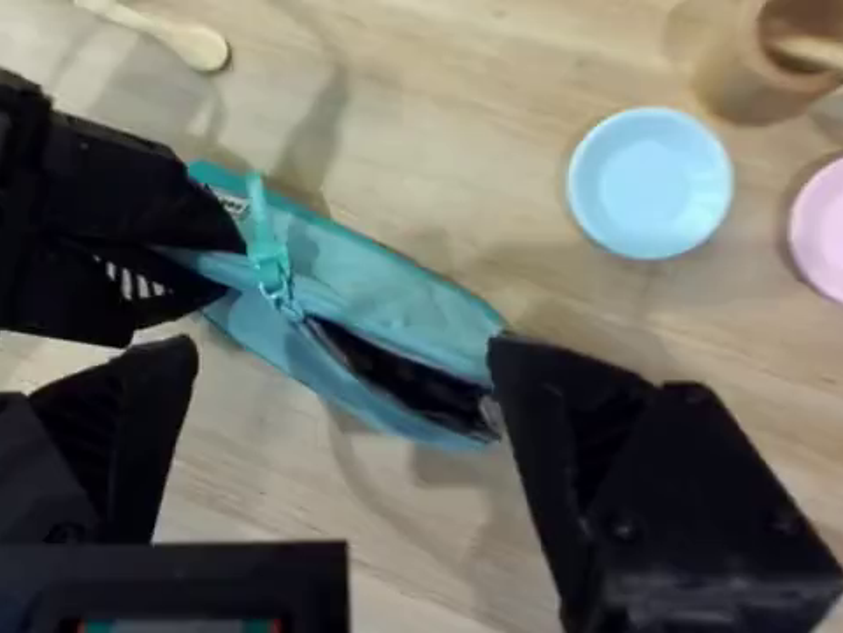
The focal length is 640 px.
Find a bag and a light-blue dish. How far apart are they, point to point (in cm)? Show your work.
Bag: pixel (352, 317), depth ≈ 27.7 cm
Light-blue dish: pixel (652, 164), depth ≈ 33.9 cm
Offset in the image plane ≈ 17.9 cm
Depth offset = 33.9 - 27.7 = 6.2 cm
Total distance = sqrt(offset in the image plane^2 + depth offset^2) = sqrt(17.9^2 + 6.2^2) = 18.9 cm
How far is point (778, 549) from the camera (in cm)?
10.4
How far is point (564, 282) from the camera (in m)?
0.354
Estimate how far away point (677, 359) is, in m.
0.343
